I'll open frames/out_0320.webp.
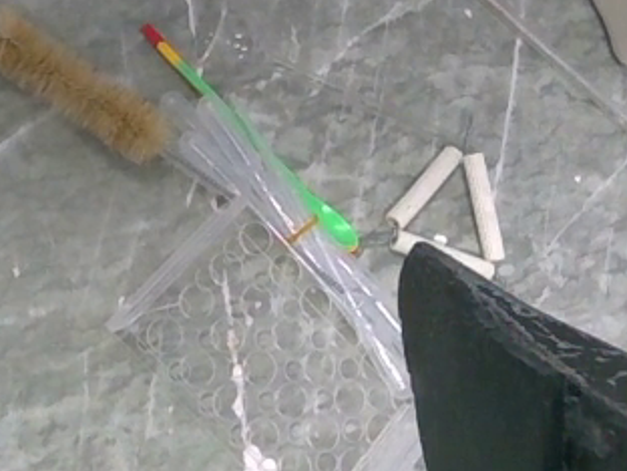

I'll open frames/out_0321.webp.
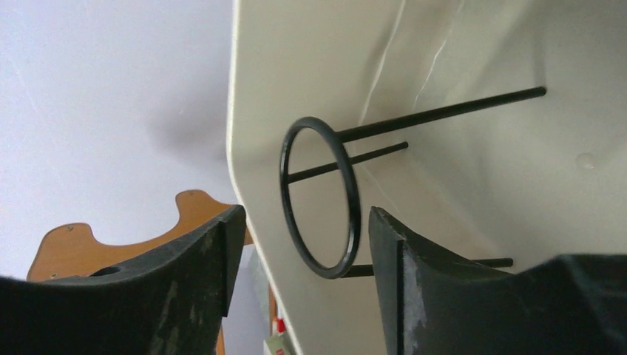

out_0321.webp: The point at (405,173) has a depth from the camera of 10.7 inches.
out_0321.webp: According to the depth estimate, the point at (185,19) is 11.6 inches from the camera.
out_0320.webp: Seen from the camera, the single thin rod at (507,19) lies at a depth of 19.4 inches.
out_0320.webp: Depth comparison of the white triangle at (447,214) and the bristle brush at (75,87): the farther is the white triangle.
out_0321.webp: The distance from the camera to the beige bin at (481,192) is 8.7 inches.
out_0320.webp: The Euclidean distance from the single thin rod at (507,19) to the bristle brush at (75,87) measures 10.0 inches.
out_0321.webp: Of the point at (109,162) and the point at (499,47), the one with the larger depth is the point at (109,162).
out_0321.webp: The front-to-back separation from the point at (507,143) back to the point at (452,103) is 1.3 inches.
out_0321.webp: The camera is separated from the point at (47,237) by 13.4 inches.
